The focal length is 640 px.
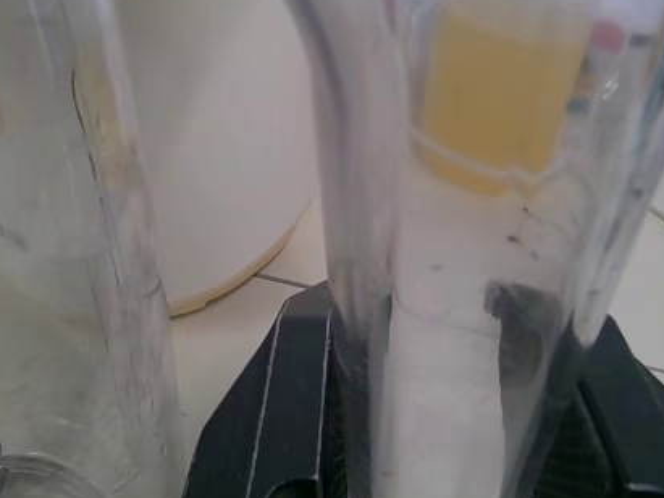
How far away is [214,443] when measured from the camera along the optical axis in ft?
0.207

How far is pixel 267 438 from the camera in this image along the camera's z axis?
0.206ft

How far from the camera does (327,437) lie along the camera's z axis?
63 millimetres

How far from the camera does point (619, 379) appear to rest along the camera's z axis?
0.069 metres

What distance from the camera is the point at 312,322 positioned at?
74 mm

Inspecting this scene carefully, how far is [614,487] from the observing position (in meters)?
0.060

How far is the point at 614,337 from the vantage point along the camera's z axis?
0.075 m
